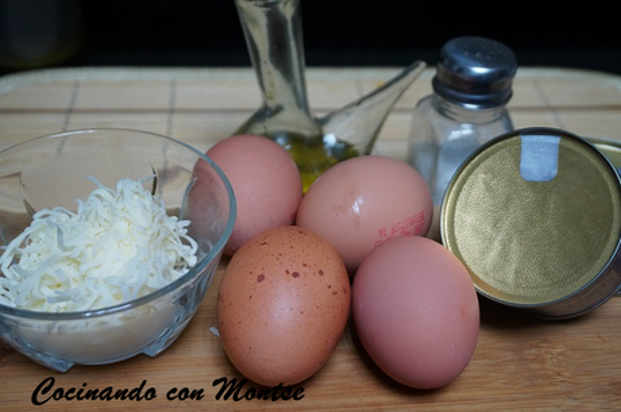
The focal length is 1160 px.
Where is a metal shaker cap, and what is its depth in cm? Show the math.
Position in the image: (475, 72)
Edge pixels: (436, 70), (515, 73)
Size in pixels = sqrt((515 - 436)**2 + (73 - 70)**2) = 79 px
Real size ~ 3.4 cm
Distance = focal length * real size / size in pixels = 1160 * 3.4 / 79 = 49.9 cm
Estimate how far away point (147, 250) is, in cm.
44.2
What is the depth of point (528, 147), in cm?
47.1
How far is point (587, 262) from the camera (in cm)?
45.0
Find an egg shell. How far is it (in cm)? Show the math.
Position in the image: (282, 305)
Edge pixels: (263, 384), (300, 227)
Size in pixels = sqrt((300 - 263)**2 + (384 - 227)**2) = 161 px
Real size ~ 5.9 cm
Distance = focal length * real size / size in pixels = 1160 * 5.9 / 161 = 42.5 cm
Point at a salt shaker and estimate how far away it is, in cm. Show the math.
Position in the image: (461, 108)
Edge pixels: (434, 203), (493, 41)
Size in pixels = sqrt((493 - 434)**2 + (203 - 41)**2) = 172 px
Real size ~ 7.7 cm
Distance = focal length * real size / size in pixels = 1160 * 7.7 / 172 = 51.9 cm
